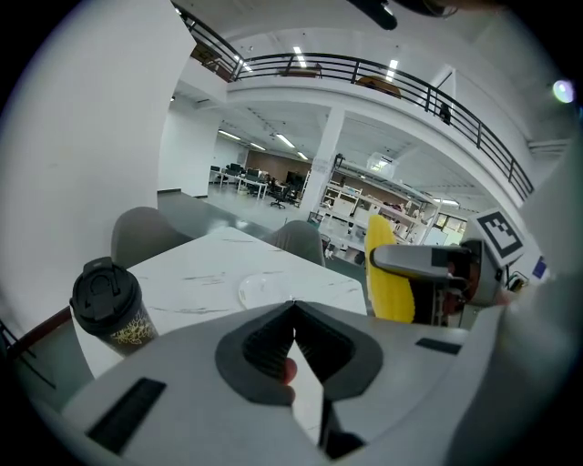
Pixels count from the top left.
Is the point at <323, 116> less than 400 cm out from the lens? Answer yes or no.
Yes.
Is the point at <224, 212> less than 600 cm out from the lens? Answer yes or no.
Yes.
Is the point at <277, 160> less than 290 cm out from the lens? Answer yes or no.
No.
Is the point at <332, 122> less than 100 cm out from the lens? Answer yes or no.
No.
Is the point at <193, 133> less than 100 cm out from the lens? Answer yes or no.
No.
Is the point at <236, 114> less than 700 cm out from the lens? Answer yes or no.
Yes.
